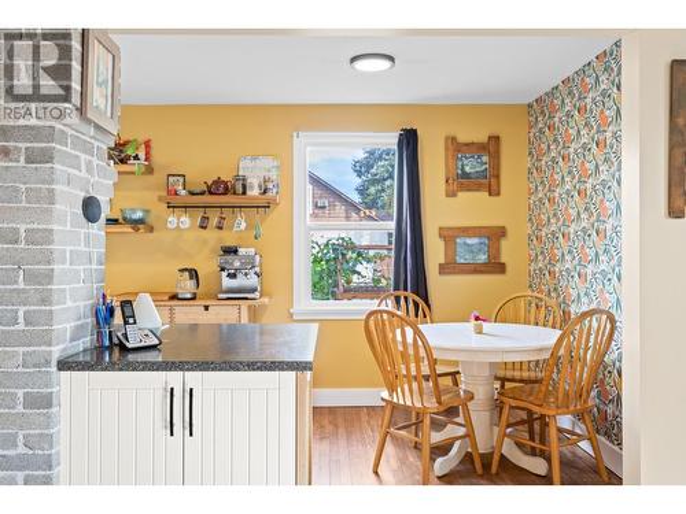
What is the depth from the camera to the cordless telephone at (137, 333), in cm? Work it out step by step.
Edges: (121, 301), (156, 347)
Actual span across the line of sight ≈ 21.9 cm
Span in pixels = sqrt((156 - 121)^2 + (347 - 301)^2) = 58 px
Focal length ≈ 580 px
Depth = focal length * actual span / span in pixels = 580 * 21.9 / 58 = 219.0 cm
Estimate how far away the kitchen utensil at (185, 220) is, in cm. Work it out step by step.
Edges: (184, 209), (184, 229)
Actual span across the line of sight ≈ 15.2 cm
Span in pixels = 229 - 209 = 20 px
Depth = focal length * actual span / span in pixels = 580 * 15.2 / 20 = 440.8 cm
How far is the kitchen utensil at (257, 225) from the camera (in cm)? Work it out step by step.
Edges: (258, 211), (256, 240)
Actual span across the line of sight ≈ 22.9 cm
Span in pixels = sqrt((258 - 256)^2 + (240 - 211)^2) = 29 px
Depth = focal length * actual span / span in pixels = 580 * 22.9 / 29 = 458.0 cm
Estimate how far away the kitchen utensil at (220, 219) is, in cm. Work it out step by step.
Edges: (222, 209), (218, 229)
Actual span across the line of sight ≈ 16.0 cm
Span in pixels = sqrt((222 - 218)^2 + (229 - 209)^2) = 20 px
Depth = focal length * actual span / span in pixels = 580 * 16.0 / 20 = 464.0 cm
